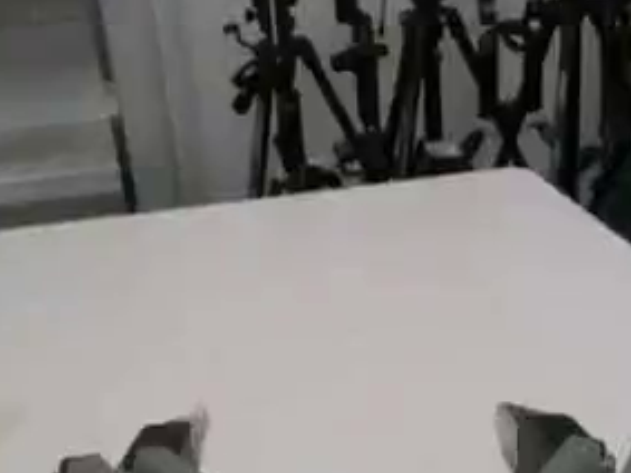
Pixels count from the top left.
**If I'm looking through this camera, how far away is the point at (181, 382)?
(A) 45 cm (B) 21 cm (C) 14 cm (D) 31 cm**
(A)

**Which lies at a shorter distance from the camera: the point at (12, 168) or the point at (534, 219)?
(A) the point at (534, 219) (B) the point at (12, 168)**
(A)

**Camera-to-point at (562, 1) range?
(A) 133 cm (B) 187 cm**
(A)

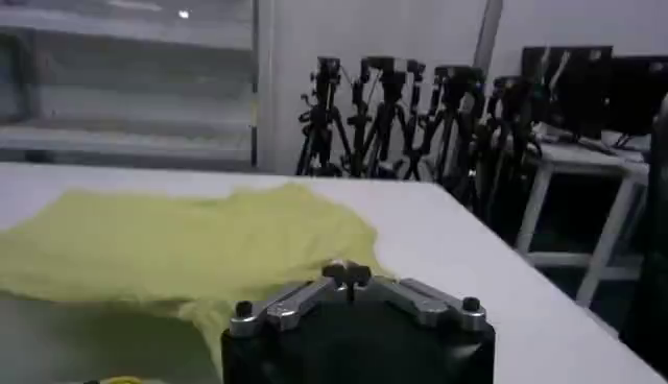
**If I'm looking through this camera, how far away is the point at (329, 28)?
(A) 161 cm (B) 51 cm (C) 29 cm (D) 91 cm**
(A)

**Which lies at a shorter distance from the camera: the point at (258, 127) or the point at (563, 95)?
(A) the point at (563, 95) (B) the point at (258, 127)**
(B)

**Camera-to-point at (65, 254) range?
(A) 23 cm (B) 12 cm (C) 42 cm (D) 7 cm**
(C)

